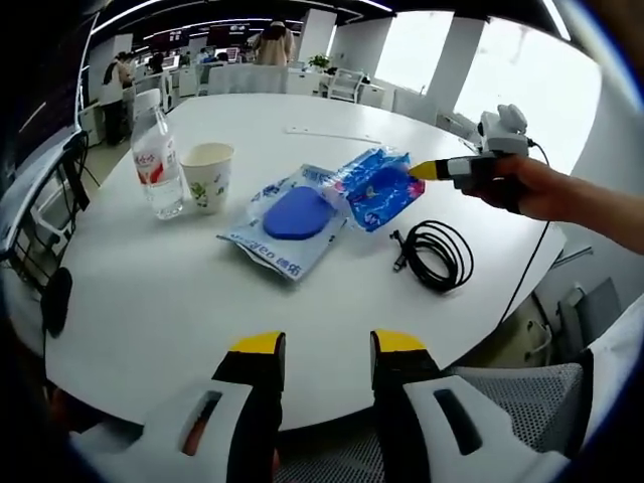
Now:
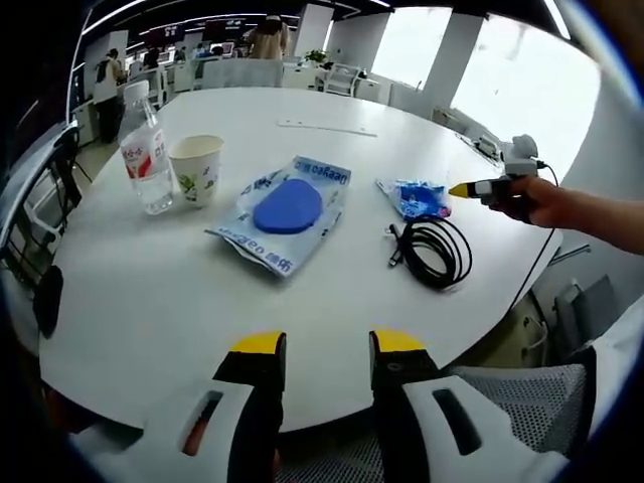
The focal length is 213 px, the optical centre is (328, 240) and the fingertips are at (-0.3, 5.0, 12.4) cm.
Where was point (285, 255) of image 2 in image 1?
[294, 260]
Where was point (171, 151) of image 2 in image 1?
[183, 158]
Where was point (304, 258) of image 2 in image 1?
[312, 263]
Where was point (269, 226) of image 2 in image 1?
[278, 232]
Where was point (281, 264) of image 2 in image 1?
[290, 268]
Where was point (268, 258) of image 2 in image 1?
[279, 263]
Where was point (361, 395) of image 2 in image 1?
[362, 396]
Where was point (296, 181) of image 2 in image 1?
[303, 188]
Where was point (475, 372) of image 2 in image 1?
[476, 373]
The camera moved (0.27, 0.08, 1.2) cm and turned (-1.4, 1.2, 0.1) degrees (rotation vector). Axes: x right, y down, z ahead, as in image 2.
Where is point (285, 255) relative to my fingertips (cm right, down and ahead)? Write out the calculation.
Same point in image 1: (294, 260)
Lens distortion: small
With the camera's turn undone = (294, 260) rotated by (1.4, -1.2, -0.1) degrees = (290, 255)
Shift in x = 290 - 285 = 5 px, too small to triangulate
Estimated depth ≈ 21.7 cm
Right of the camera = (x - centre x) · depth / focal length = (285 - 328) · 21.7 / 213 = -4.4 cm
Down from the camera = (y - centre y) · depth / focal length = (255 - 240) · 21.7 / 213 = 1.5 cm
Offset = (right, down, depth) - fingertips = (-4.4, 1.5, 21.7) - (-0.3, 5.0, 12.4) = (-4.1, -3.5, 9.3) cm
Between the fingers? no
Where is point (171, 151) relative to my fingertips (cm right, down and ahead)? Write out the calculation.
Same point in image 1: (183, 158)
Lens distortion: too large to triangulate
Estimated depth ≈ 18.6 cm
Right of the camera ≈ -18.7 cm
Down from the camera ≈ -10.6 cm
Offset = (right, down, depth) - fingertips = (-18.7, -10.6, 18.6) - (-0.3, 5.0, 12.4) = (-18.4, -15.6, 6.2) cm
Between the fingers? no
